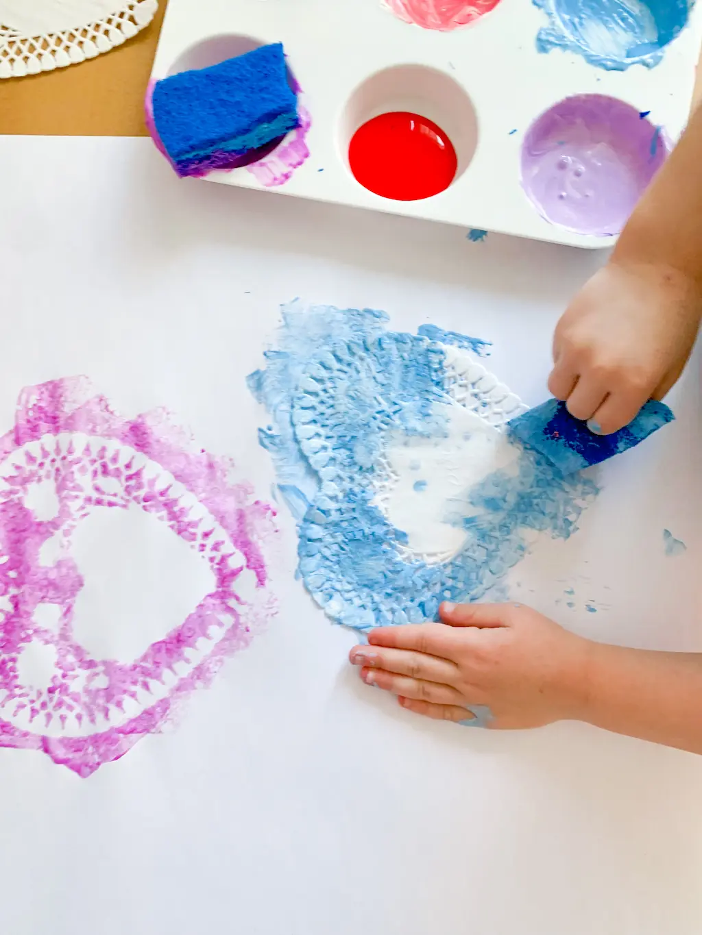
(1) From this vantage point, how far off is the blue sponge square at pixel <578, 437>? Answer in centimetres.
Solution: 56.0
